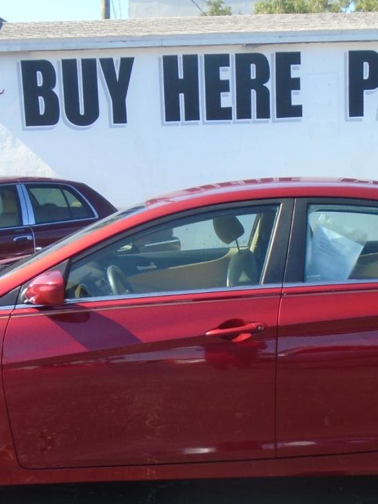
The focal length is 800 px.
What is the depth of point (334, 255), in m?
3.936
